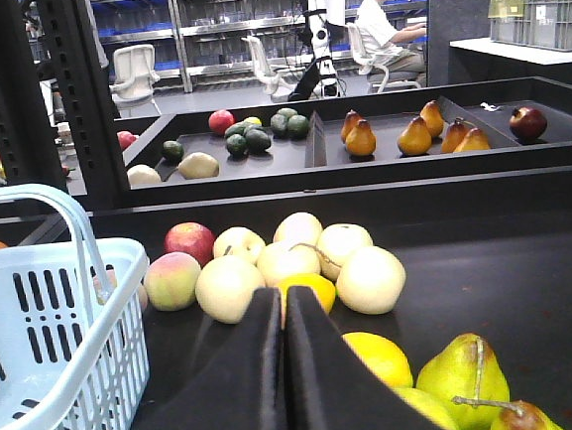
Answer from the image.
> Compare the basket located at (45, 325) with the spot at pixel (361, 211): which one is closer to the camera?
The basket located at (45, 325).
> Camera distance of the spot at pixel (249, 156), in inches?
51.8 inches.
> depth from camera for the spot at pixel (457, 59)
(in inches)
113.9 inches.
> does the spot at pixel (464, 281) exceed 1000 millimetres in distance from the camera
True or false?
False.
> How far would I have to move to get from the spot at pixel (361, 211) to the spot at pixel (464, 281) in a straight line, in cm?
22.2 centimetres.
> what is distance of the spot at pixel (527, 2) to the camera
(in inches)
86.6 inches.
